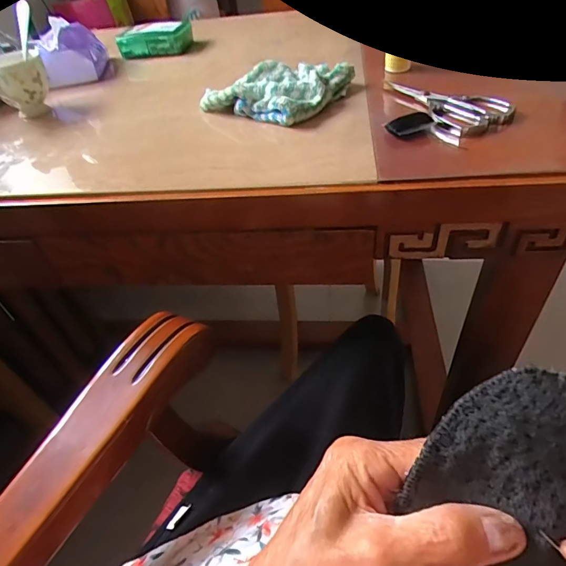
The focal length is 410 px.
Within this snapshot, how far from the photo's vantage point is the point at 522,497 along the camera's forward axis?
6.36 inches

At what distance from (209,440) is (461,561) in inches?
13.00

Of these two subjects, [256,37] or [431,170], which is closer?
[431,170]

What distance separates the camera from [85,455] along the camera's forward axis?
0.303 metres

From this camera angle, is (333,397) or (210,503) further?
(333,397)

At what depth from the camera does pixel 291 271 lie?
474mm

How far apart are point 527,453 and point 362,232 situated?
0.303 meters

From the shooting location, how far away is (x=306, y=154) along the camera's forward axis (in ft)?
1.521

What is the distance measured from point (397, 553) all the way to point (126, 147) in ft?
1.648

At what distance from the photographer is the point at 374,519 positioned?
0.171 meters

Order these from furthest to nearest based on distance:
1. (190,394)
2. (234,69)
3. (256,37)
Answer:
(190,394) → (256,37) → (234,69)

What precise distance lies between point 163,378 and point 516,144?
40.9cm

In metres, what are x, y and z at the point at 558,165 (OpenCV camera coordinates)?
(0.253, -0.108, 0.379)

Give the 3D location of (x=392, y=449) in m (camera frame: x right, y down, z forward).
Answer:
(0.050, 0.076, 0.188)

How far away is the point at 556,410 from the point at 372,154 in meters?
0.337

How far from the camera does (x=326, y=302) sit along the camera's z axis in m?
1.318

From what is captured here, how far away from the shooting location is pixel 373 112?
0.518m

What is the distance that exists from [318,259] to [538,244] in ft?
0.764

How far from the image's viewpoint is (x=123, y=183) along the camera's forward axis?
0.428m

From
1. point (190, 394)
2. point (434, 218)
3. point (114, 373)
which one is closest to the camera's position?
point (114, 373)

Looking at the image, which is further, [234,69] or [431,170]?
[234,69]

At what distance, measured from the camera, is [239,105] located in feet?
1.721

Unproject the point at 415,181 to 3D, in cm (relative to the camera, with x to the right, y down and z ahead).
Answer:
(12.9, -9.9, 40.1)
